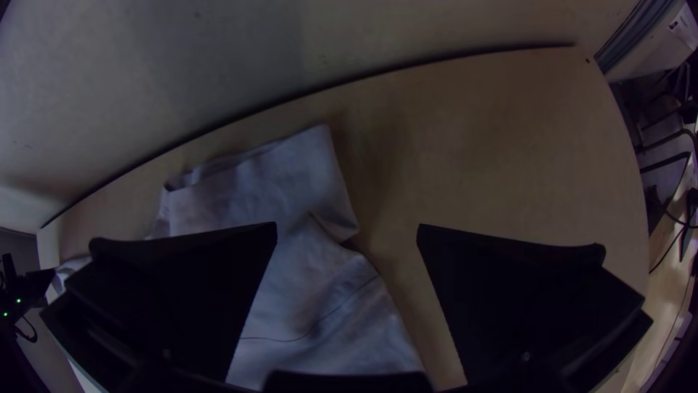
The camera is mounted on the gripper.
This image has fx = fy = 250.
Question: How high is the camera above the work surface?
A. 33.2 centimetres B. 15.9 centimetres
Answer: B.

